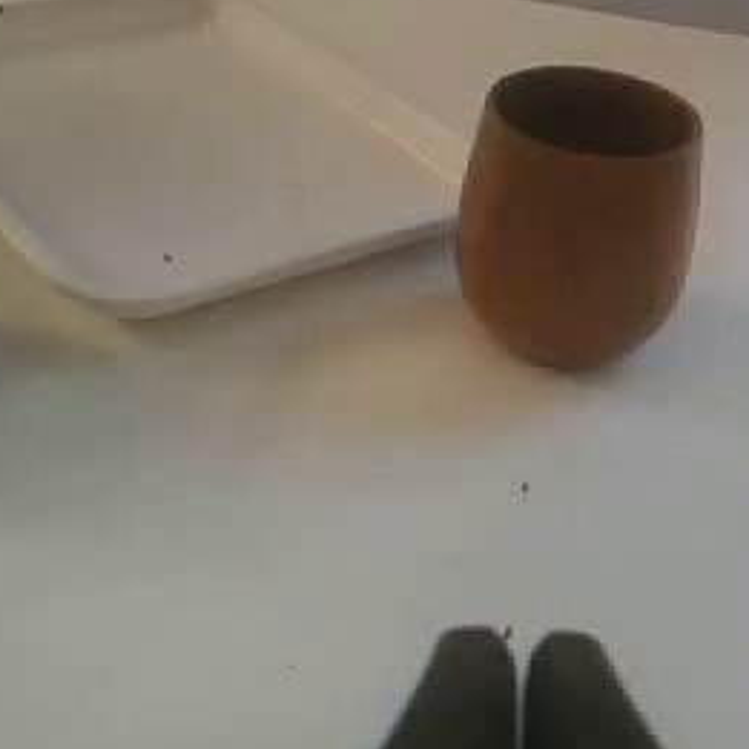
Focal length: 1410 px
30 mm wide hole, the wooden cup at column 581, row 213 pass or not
Nope.
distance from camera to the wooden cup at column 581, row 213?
401 mm.
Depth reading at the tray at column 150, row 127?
548 mm.
